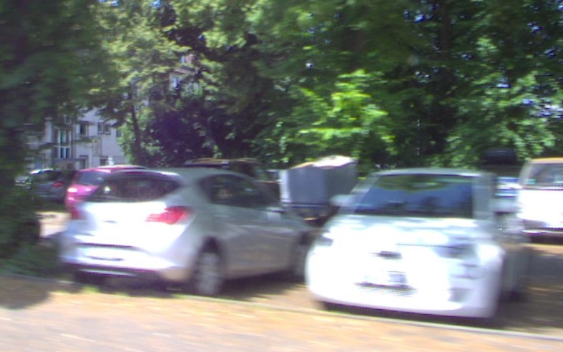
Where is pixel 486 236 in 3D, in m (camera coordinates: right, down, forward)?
(1.82, 0.53, 6.86)

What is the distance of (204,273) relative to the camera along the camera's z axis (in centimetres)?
749

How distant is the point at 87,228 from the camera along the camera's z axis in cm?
757

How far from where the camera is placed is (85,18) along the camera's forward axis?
28.5ft

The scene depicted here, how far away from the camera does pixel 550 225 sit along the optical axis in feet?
47.8

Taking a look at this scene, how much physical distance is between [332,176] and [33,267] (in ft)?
32.2

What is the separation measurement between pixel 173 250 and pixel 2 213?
3.49 m

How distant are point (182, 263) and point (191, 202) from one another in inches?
26.6

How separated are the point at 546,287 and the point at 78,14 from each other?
24.5ft

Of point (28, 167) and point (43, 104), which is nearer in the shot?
point (43, 104)

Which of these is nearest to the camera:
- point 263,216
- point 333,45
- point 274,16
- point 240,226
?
point 240,226

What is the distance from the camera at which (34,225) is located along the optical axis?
10801mm

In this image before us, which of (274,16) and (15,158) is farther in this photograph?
(274,16)

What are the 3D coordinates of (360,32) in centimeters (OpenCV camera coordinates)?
(203, -370, 1948)

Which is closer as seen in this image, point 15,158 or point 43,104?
point 43,104

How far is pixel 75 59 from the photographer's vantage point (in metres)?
8.46

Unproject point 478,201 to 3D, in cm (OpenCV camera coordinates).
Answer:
(218, 28, 856)

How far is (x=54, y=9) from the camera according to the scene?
8.83 metres

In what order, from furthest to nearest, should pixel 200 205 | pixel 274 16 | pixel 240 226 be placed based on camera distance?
pixel 274 16 → pixel 240 226 → pixel 200 205

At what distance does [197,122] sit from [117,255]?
32250mm

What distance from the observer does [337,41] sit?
2037cm

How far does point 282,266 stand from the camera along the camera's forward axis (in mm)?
9510

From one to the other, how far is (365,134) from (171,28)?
1930cm
